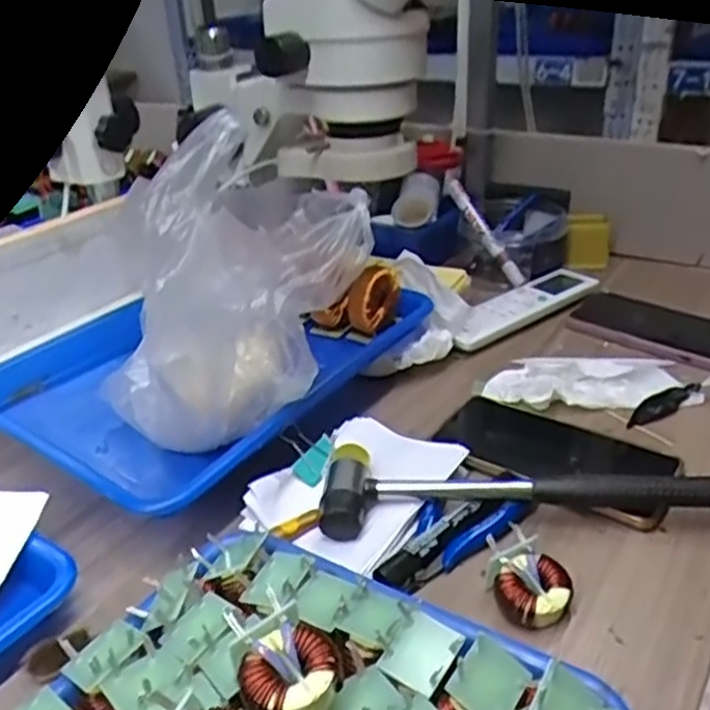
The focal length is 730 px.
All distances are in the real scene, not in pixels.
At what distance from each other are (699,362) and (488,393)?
0.185 meters

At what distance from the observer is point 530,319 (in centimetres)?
68.1

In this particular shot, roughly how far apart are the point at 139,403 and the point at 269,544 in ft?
0.424

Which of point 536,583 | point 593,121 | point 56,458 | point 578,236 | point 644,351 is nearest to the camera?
point 536,583

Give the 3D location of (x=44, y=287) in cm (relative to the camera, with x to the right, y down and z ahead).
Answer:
(-28.2, -6.2, 65.8)

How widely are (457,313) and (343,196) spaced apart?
0.163m

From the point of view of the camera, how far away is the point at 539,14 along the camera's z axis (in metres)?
1.472

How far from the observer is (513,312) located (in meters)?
0.682

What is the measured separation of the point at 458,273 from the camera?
0.715 metres

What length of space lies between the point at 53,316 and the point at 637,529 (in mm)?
520

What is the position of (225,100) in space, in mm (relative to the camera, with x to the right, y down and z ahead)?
(-119, -236, 670)

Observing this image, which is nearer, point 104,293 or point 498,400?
point 498,400

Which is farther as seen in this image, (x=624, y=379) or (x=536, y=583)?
(x=624, y=379)

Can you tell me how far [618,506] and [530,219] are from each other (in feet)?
1.475

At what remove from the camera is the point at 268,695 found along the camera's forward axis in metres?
0.294

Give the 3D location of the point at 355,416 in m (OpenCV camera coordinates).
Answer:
(0.000, 0.048, 0.561)

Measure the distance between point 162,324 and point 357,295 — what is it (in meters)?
0.219

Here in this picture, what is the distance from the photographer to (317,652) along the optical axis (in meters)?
0.309

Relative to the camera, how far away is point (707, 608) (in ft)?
1.313

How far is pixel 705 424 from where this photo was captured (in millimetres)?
570

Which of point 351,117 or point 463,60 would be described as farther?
point 463,60

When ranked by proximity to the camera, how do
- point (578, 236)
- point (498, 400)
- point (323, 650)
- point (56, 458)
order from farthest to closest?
point (578, 236) > point (498, 400) > point (56, 458) > point (323, 650)

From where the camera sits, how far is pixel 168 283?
0.415 meters
